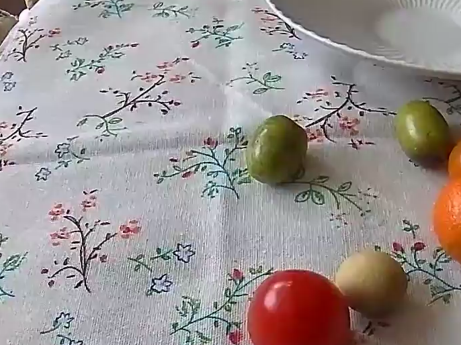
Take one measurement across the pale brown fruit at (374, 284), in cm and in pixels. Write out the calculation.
Actual span ~ 2.7 cm
Opposite edges: (353, 253), (393, 312)
Apparent span = sqrt((393 - 353)**2 + (312 - 253)**2) = 71 px
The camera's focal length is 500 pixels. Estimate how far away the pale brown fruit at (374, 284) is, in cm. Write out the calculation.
Depth = focal length * actual span / apparent span = 500 * 2.7 / 71 = 19.0 cm
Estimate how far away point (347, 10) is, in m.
0.30
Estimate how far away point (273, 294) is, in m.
0.16
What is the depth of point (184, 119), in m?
0.27
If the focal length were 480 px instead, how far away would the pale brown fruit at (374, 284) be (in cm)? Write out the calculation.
Depth = focal length * actual span / apparent span = 480 * 2.7 / 71 = 18.3 cm
